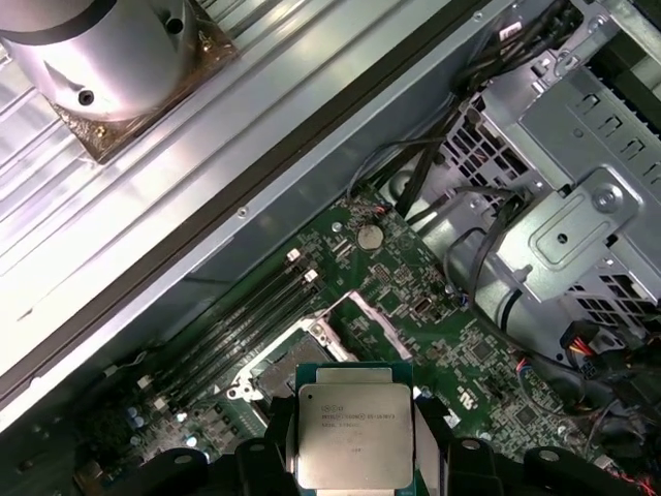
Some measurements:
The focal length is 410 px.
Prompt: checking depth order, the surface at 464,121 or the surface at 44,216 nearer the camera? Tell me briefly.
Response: The nearer one is the surface at 464,121.

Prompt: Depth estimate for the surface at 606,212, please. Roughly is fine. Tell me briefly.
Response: It's 240 millimeters away.

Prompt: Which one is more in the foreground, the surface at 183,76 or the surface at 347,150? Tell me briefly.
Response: The surface at 347,150 is closer.

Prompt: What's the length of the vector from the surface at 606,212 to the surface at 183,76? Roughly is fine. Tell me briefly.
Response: Around 341 millimeters.

